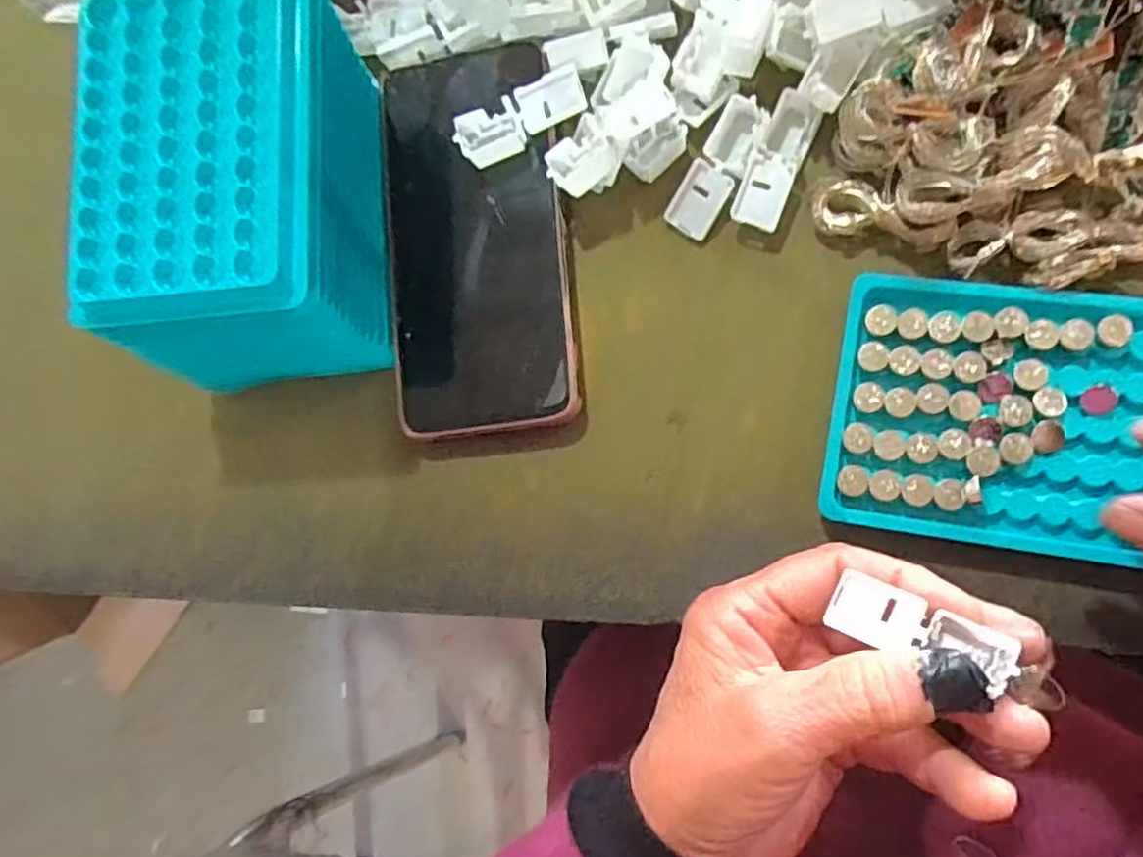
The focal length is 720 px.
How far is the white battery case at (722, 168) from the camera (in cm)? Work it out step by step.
Endpoints: (755, 100), (679, 233)
Actual size: about 6.3 cm
Size in pixels = sqrt((755 - 679)^2 + (233 - 100)^2) = 153 px
Depth = focal length * actual size / size in pixels = 720 * 6.3 / 153 = 29.6 cm
